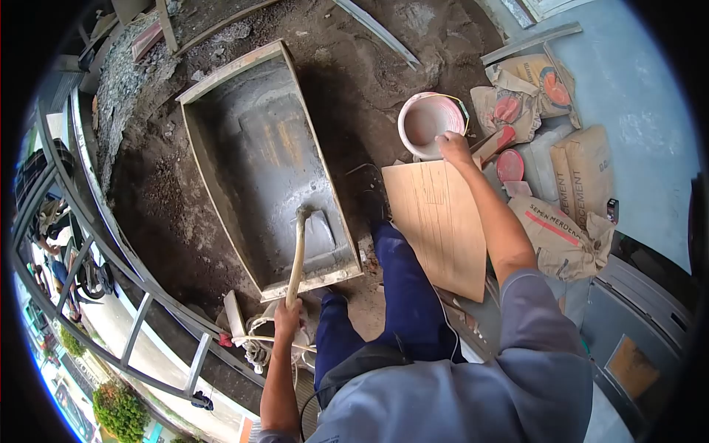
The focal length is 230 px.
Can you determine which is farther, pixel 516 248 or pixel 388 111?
pixel 388 111

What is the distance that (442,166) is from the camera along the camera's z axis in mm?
742

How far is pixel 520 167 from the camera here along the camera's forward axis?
0.844 metres

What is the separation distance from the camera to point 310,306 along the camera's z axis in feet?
4.222

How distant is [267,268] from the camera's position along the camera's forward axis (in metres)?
1.058

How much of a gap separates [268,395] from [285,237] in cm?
79.1

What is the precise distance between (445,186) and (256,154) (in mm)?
808

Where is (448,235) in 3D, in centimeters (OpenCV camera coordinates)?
(34.4, 2.0, 83.8)

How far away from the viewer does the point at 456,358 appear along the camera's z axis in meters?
0.433

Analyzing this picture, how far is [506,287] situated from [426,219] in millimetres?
635

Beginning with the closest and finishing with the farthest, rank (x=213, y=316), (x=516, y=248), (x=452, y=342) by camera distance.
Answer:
(x=516, y=248) < (x=452, y=342) < (x=213, y=316)

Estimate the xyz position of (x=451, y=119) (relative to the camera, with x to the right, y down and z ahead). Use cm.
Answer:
(39.7, -48.3, 85.1)

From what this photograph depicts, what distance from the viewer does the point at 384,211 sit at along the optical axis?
109.5 centimetres

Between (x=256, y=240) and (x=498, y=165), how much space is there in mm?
1207

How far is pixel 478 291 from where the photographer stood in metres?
0.789

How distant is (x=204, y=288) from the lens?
1150mm

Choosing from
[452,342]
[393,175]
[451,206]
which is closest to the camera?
[452,342]

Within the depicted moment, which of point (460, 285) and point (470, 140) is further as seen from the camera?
point (470, 140)

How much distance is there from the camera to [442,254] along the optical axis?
902 millimetres

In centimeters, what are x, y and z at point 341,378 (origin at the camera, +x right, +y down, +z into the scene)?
(-3.7, 28.9, 37.1)

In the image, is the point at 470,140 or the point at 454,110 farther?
the point at 470,140

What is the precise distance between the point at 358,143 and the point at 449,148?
1.996 feet

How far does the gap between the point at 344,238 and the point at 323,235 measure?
9.8 cm
